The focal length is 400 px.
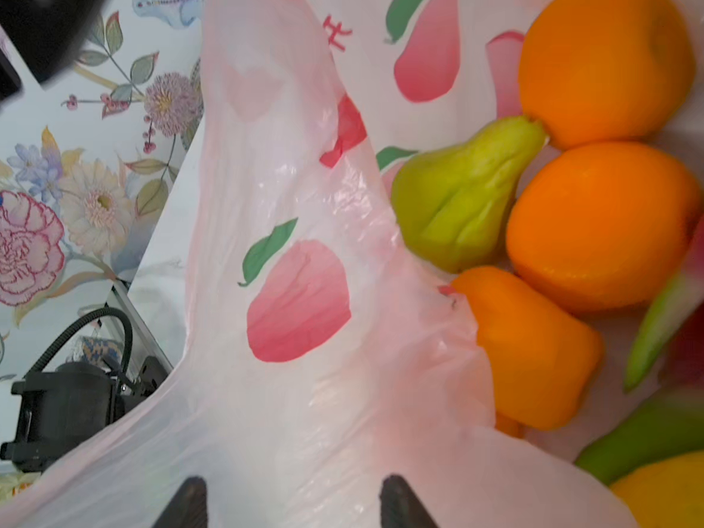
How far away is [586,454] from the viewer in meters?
0.181

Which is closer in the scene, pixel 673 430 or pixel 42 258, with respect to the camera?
pixel 673 430

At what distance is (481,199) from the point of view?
21.5cm

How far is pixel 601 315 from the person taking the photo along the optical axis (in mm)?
199

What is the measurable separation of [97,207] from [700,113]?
663 mm

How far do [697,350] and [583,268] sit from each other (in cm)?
4.6

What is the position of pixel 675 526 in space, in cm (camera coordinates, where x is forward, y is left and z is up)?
(13.9, -9.6, -7.5)

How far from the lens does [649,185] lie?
0.183m

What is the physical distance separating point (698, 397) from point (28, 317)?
0.733 metres

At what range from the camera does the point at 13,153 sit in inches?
18.89

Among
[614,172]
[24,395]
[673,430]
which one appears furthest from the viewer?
[24,395]

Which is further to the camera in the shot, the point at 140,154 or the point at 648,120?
the point at 140,154

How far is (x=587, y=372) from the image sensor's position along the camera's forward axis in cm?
18.2

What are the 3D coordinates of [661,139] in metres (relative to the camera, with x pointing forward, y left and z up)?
(0.222, -0.146, 0.056)

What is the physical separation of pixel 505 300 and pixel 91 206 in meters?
0.608

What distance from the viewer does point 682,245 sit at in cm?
17.9

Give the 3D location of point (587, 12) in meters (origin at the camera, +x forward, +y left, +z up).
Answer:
(0.203, -0.104, 0.107)

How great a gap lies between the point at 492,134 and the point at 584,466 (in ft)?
0.468

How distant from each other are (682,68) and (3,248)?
710 mm

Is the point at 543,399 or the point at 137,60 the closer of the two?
the point at 543,399

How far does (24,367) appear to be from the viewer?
1.852 ft

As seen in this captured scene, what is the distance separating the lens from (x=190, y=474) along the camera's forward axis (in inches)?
10.39

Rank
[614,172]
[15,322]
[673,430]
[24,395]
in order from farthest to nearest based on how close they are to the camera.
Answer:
[15,322] → [24,395] → [614,172] → [673,430]
